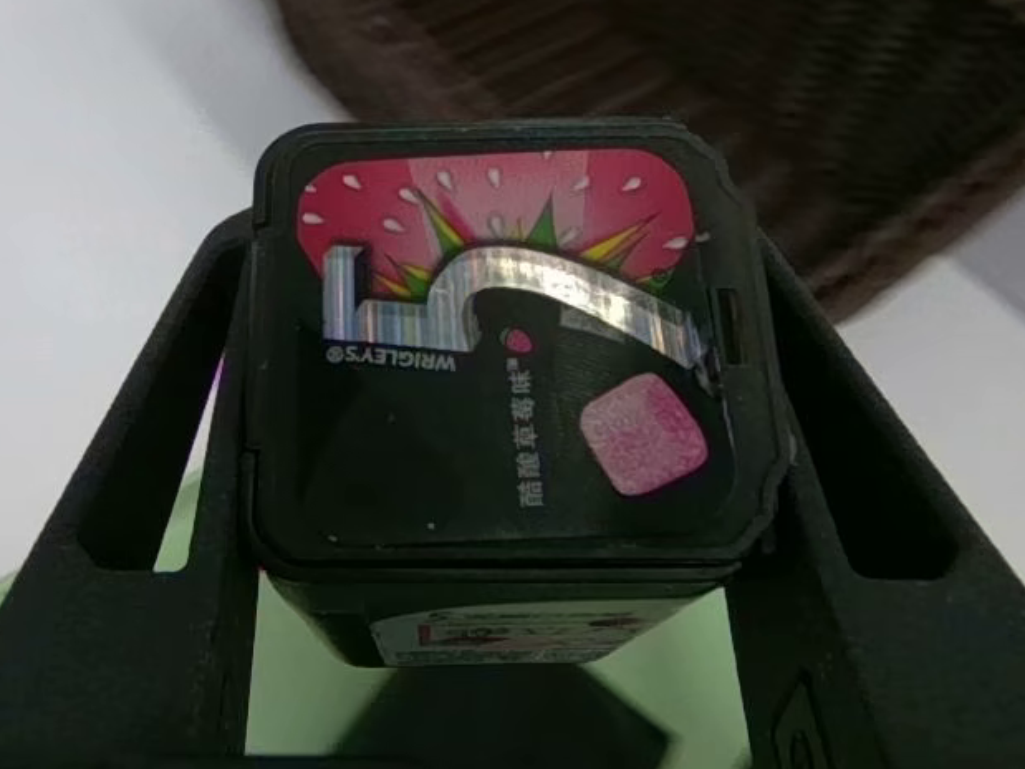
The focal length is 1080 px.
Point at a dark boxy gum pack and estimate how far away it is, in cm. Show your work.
Pixel: (522, 421)
Opposite edges: (249, 398), (780, 386)
Span in pixels = √((780 − 249)² + (398 − 386)²) = 531 px
True span ≈ 4.8 cm
Depth = focal length × true span / span in pixels = 1080 × 4.8 / 531 = 9.8 cm
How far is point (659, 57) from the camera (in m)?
0.461
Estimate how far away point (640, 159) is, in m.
0.107
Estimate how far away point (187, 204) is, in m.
0.411
